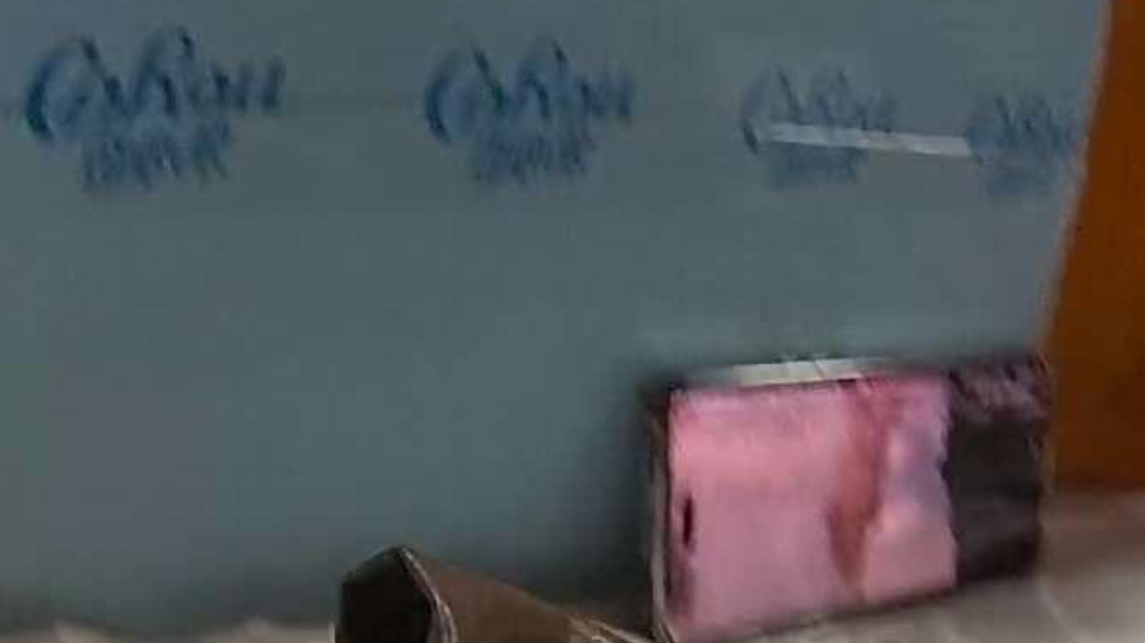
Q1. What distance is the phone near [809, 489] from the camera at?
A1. approximately 0.356 metres

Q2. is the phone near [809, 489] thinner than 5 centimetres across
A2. no

